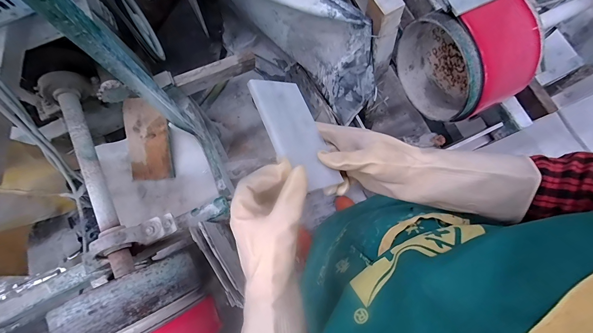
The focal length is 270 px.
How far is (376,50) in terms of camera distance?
69.8cm

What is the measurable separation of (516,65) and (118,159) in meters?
1.05

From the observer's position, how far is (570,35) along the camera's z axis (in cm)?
92.7

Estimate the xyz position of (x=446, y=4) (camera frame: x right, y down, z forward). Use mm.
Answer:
(304, -329, 552)

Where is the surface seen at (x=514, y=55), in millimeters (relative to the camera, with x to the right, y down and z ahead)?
(433, -221, 540)

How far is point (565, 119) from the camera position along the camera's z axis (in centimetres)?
120.9

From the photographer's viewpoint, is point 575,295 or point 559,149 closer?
point 575,295

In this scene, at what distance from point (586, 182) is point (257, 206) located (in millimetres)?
319

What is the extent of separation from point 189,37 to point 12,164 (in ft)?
3.37

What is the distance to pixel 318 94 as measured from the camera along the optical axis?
3.680 ft

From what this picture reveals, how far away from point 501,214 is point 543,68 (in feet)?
4.04

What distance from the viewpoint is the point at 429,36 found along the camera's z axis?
0.74m

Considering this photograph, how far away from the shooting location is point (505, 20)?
0.52m

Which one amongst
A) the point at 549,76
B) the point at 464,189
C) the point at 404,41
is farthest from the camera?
the point at 549,76

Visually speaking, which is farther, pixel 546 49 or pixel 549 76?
pixel 546 49

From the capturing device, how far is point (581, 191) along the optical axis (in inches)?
10.26

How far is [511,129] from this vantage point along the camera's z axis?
2.632 ft

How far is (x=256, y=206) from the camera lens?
287mm

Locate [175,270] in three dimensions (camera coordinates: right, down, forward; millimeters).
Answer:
(-242, 209, 543)

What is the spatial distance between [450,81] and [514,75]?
182mm

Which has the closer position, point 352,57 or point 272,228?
point 272,228

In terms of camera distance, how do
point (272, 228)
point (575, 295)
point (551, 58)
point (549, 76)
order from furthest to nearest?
point (551, 58)
point (549, 76)
point (272, 228)
point (575, 295)

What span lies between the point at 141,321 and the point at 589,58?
1480 millimetres
